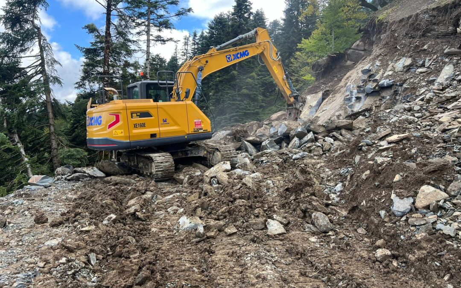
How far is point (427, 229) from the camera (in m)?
3.363
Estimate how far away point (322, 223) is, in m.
4.094
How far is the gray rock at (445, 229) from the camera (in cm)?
321.5
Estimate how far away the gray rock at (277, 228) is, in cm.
402.7
